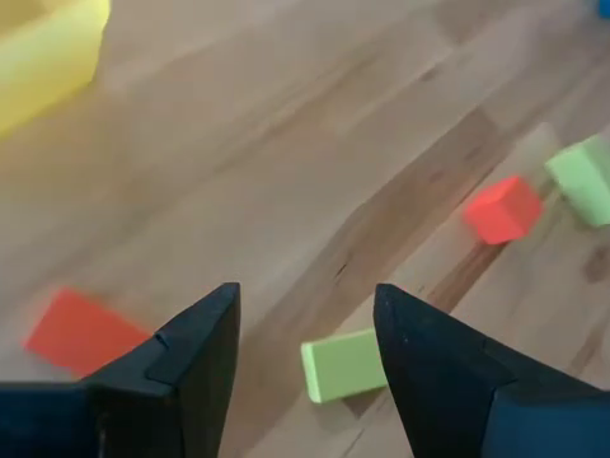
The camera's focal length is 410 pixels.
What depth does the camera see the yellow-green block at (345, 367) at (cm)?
21.4 cm
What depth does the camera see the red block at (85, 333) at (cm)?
17.1 cm
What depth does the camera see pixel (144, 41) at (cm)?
22.8 cm
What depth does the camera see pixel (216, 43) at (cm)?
24.6 cm
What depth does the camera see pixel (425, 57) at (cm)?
31.2 cm
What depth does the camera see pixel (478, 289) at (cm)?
27.7 cm
